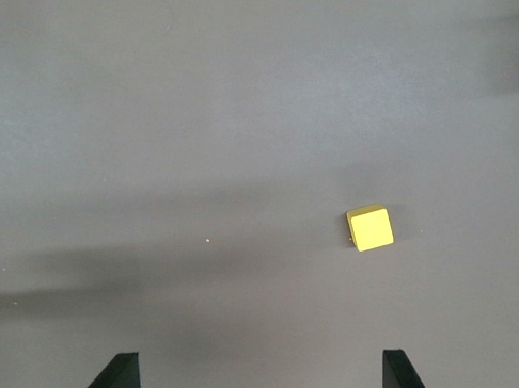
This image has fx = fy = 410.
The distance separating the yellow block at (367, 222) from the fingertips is 40.8 centimeters.
